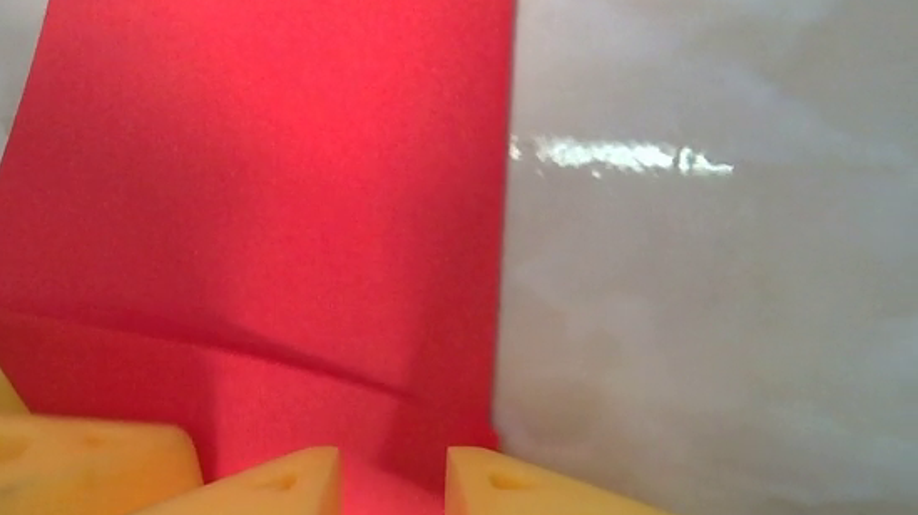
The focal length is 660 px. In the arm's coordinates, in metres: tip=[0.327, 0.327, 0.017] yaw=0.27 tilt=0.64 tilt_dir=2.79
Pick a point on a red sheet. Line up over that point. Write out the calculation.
Red sheet: at (241, 231)
Where the gripper would land: (412, 465)
Gap right in the image ~ -0.031 m
Gap up in the image ~ 0.034 m
Image right, in the arm's axes = (cos(yaw), sin(yaw)) = (cos(0.27), sin(0.27)) = (0.964, 0.267)
Image up, in the arm's axes = (-sin(yaw), cos(yaw)) = (-0.267, 0.964)
Move = gap right * image right + gap up * image up = -0.031 * (0.964, 0.267) + 0.034 * (-0.267, 0.964) = (-0.039, 0.024) m
Target = tip + move = (0.327, 0.327) + (-0.039, 0.024) = (0.288, 0.351) m
Length of the move = sqrt((-0.039)**2 + 0.024**2) = 0.046 m
Lined up before moving (within 0.02 m)? 0.046 >= 0.02, so no
